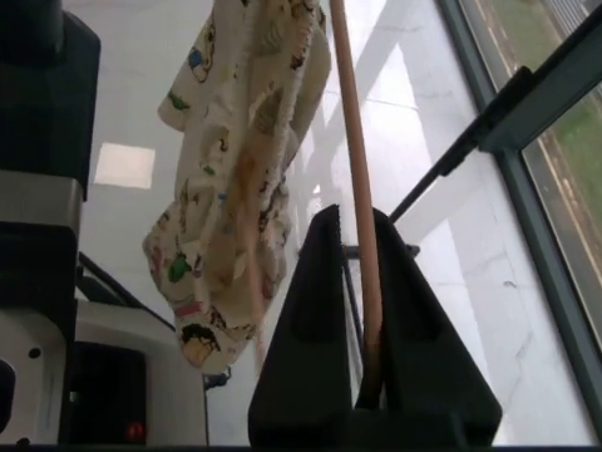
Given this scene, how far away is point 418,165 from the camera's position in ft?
5.414

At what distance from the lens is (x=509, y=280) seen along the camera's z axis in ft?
4.858

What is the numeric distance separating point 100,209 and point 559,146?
160.8 centimetres

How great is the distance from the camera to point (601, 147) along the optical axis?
1.346 metres

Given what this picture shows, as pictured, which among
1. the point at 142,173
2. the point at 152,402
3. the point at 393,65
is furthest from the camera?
the point at 393,65

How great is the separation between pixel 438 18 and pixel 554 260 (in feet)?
5.066

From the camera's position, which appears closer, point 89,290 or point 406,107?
point 89,290

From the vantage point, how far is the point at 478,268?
1473mm

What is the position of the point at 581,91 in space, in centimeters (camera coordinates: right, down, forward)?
(102.8, -49.4, 143.9)

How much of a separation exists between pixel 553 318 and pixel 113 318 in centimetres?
146.9

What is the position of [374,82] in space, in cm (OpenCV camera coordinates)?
(33.3, -64.7, 181.9)

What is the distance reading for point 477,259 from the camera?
4.894ft

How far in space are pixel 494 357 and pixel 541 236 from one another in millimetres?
543

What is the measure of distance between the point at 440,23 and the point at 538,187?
1212 mm

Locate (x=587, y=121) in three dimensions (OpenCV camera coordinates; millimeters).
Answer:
(1025, -375, 1404)

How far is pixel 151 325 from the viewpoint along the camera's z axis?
2.111ft

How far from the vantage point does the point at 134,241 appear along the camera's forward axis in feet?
3.802

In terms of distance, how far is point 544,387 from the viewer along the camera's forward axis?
51.29 inches

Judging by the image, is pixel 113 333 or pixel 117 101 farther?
pixel 117 101

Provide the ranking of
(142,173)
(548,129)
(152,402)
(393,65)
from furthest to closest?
(393,65) > (548,129) > (142,173) > (152,402)

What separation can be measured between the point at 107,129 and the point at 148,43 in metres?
0.444

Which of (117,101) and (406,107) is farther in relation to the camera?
(406,107)

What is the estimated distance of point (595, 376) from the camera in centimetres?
129.4
